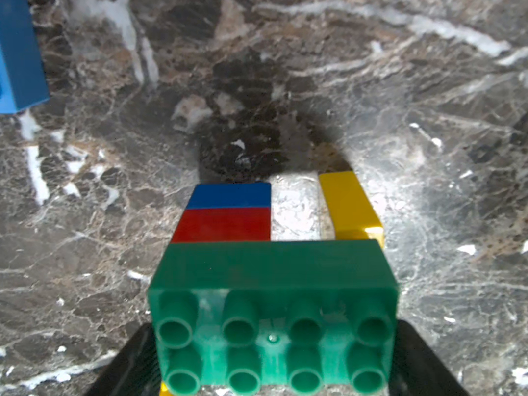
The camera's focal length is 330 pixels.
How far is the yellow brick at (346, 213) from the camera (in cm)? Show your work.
Physical span: about 1.6 cm
Opposite edges: (330, 218), (372, 205)
Span in pixels = sqrt((372 - 330)^2 + (218 - 205)^2) = 44 px
Depth = focal length * physical span / span in pixels = 330 * 1.6 / 44 = 12.0 cm
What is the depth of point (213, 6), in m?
0.119
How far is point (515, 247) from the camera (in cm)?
15.3
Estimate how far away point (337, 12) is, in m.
0.119
